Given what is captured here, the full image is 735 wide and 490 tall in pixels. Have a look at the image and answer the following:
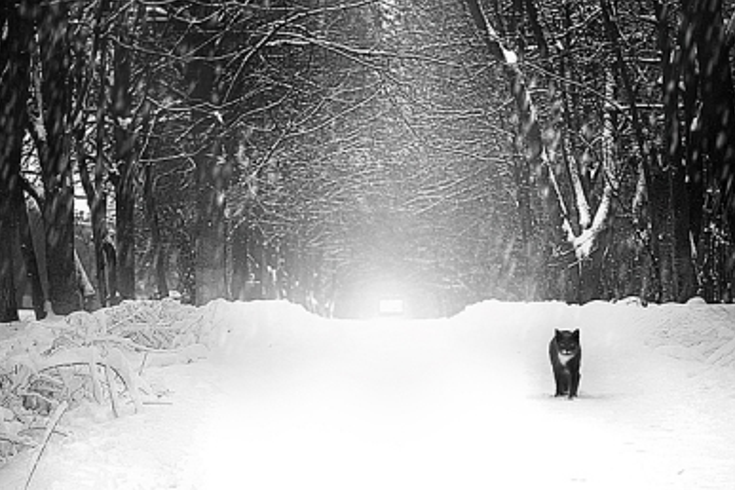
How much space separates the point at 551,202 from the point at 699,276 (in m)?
6.36

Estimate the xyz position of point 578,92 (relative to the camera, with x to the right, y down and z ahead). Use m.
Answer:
(5.40, -3.91, 28.34)

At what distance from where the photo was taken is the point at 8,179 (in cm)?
1545

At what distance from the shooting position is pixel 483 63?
27389 mm

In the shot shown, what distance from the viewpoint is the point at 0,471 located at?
5274 mm

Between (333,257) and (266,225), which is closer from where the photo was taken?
(266,225)

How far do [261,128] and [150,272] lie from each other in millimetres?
26646

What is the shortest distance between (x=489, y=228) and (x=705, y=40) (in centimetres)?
3724

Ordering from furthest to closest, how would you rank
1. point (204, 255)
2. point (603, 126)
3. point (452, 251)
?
point (452, 251)
point (603, 126)
point (204, 255)

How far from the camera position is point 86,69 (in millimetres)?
24887

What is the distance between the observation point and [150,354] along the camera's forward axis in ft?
34.8

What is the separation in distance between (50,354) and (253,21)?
18.6 metres

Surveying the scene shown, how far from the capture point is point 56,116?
19031mm

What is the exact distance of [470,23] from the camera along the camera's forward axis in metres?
30.5

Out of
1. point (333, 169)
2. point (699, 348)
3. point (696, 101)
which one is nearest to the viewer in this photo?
point (699, 348)

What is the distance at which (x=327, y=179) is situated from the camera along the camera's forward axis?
134 feet

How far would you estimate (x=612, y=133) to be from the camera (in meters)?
27.1

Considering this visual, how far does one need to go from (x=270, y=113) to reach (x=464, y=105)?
27.6 feet

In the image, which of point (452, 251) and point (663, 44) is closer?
point (663, 44)

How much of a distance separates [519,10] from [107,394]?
19.8 m

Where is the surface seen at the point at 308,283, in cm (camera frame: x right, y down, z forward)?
(-344, 227, 6565)

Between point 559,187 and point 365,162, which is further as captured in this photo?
point 365,162

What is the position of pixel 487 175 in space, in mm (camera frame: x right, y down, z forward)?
(4451, -2579, 41365)
